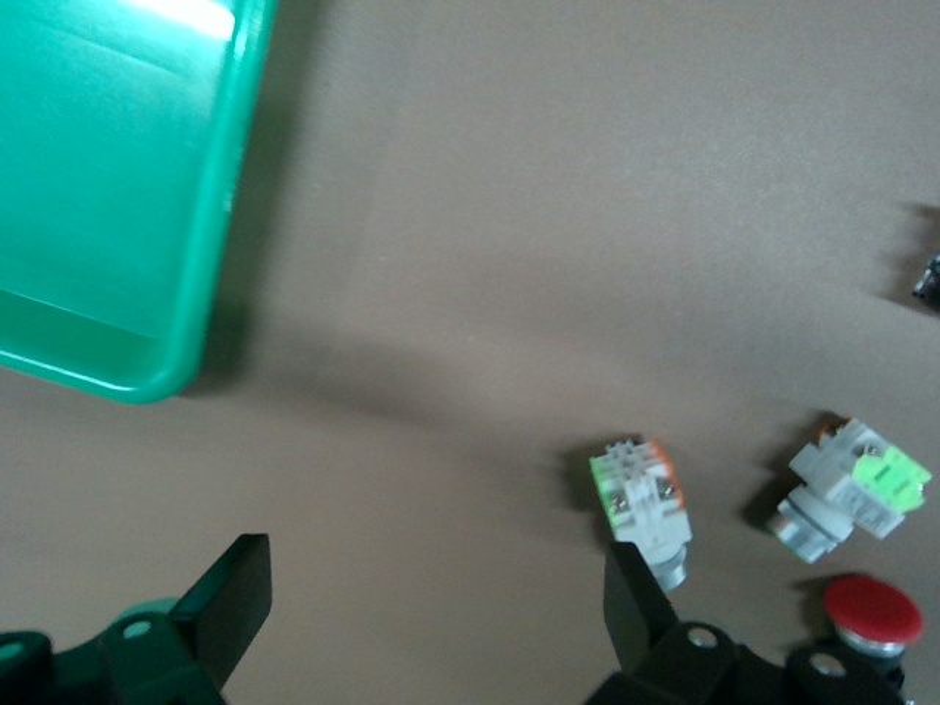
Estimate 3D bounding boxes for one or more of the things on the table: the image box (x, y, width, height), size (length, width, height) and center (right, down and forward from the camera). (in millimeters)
- white electrical switch component: [768, 419, 163, 144], [61, 40, 29], [163, 62, 250] mm

